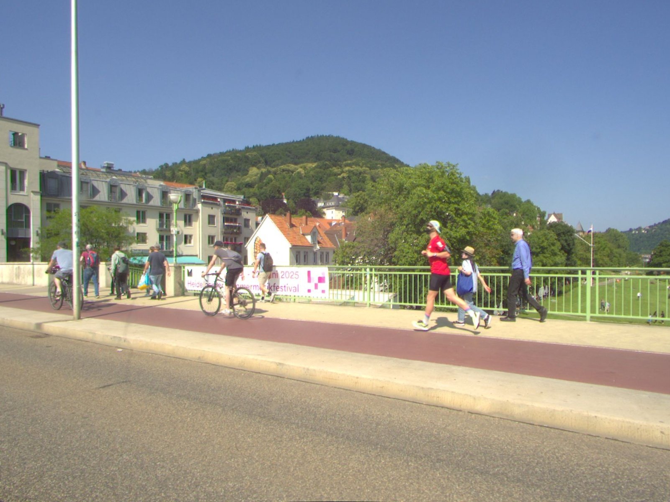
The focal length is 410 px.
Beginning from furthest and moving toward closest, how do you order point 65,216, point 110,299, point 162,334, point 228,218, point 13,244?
point 228,218
point 13,244
point 65,216
point 110,299
point 162,334

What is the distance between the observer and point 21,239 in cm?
4454

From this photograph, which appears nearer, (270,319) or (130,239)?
(270,319)

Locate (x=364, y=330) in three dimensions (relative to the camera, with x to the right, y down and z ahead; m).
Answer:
(0.55, 1.41, 7.60)

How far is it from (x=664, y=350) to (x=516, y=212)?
57305 mm

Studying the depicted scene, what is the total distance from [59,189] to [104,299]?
3931cm

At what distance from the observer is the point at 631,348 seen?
19.7ft

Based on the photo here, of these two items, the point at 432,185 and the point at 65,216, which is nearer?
the point at 432,185

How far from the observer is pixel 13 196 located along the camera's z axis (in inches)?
1590

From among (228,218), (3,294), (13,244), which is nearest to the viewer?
(3,294)

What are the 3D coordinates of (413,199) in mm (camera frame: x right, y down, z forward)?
(5851, -3674, 30648)

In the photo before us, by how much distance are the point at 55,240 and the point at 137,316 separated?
34946 millimetres

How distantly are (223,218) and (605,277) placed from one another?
56133mm

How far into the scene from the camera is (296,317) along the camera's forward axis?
361 inches

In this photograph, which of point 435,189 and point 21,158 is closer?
point 435,189

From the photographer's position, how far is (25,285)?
63.2ft

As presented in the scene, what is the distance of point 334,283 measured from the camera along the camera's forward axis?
1124 centimetres

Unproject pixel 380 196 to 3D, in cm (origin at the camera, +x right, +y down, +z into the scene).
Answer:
(404, -459, 3634)

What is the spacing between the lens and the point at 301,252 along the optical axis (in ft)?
178

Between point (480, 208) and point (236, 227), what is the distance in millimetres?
36914

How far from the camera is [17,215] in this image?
40970 millimetres

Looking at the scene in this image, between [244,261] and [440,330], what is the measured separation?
4378 millimetres

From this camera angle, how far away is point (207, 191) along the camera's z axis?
60364 millimetres
